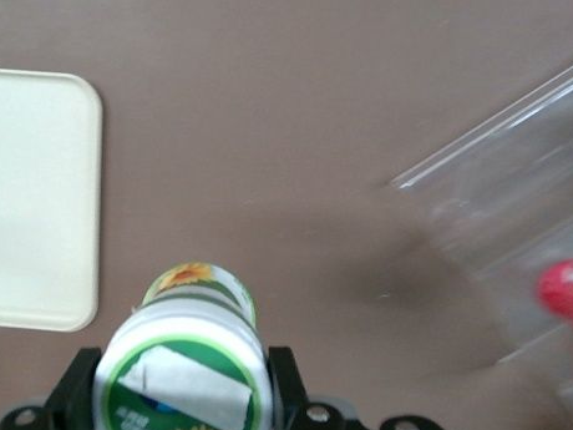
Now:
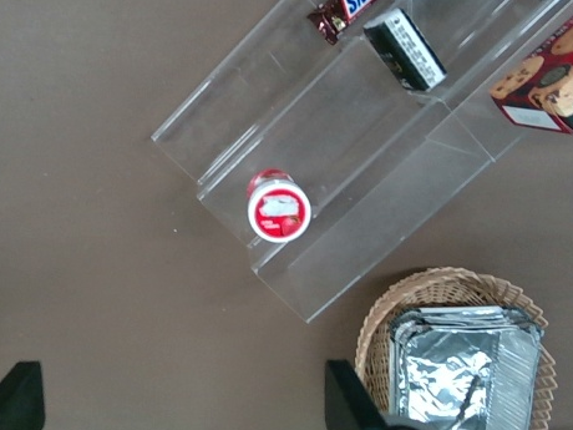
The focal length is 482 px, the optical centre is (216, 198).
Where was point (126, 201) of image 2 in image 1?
[338, 251]
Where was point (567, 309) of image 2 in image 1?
out of view
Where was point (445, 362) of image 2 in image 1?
out of view
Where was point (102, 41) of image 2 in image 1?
[366, 60]
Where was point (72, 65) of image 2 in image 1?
[322, 80]
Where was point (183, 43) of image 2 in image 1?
[460, 82]
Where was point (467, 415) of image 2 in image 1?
out of view
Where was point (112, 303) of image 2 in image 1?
hidden
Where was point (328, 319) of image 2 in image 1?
[530, 429]
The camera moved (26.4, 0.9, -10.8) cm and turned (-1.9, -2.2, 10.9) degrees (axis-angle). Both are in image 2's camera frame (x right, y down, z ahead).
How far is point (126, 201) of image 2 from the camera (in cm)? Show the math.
Same point in image 1: (338, 251)
Lens distortion: small
With the camera's turn undone = (338, 251) rotated by (1.9, 2.2, -10.9) degrees = (364, 209)
Parallax in x = 364 − 126 = 238 px
Pixels from centre = 364 − 216 = 148 px
Depth = (focal length × move right − pixels from centre × move ahead) ÷ parallax = (482 × 26.4 − 148 × (-10.8)) ÷ 238 = (12724.8 − (-1598.4)) ÷ 238 = 14323.2 ÷ 238 = 60.2 cm
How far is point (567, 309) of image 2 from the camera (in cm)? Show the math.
Same point in image 1: out of view, so can't triangulate
Depth ≈ 61.8 cm
